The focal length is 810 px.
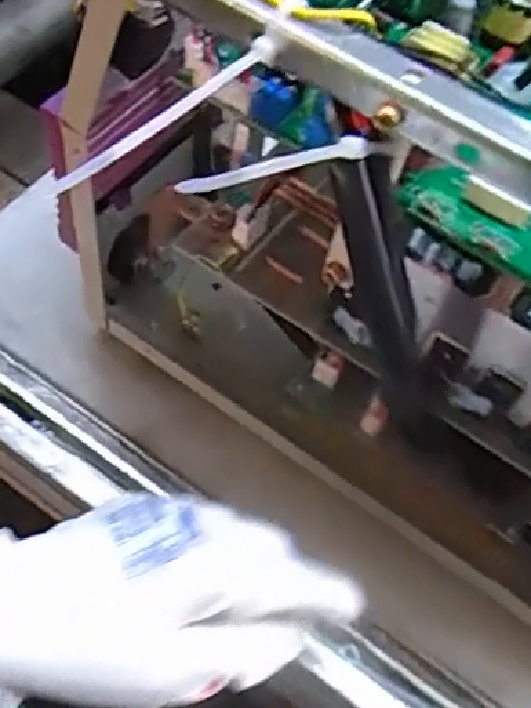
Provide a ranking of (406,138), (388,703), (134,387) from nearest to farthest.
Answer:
1. (406,138)
2. (388,703)
3. (134,387)

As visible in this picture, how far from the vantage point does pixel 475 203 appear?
10.80 inches

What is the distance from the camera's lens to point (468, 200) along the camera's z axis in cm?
27.4

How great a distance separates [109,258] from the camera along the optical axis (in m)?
0.448

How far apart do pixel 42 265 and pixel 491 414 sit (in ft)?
0.902

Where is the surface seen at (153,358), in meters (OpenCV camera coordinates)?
(-0.061, 0.002, 0.437)

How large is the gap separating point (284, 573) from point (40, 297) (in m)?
0.242

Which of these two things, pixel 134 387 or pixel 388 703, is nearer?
pixel 388 703

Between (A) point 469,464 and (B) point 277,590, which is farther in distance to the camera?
(A) point 469,464

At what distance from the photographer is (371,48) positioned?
25.2 centimetres

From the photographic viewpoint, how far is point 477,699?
0.387 meters

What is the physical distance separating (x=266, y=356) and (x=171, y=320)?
57 mm

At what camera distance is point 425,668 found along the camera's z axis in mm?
387

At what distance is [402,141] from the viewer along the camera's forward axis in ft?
0.838

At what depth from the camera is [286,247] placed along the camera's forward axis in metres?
0.390

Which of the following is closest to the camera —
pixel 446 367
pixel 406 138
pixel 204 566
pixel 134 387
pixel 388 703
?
pixel 406 138

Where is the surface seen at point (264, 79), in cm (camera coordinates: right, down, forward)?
(-0.1, -9.6, 28.2)

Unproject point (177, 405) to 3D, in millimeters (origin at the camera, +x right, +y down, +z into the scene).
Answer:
(-49, 28, 442)

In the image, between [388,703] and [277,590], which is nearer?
[277,590]

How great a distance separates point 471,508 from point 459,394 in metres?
0.107

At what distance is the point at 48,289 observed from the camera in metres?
0.473

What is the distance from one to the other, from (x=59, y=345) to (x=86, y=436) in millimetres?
69

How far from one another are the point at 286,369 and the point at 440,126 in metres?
0.211
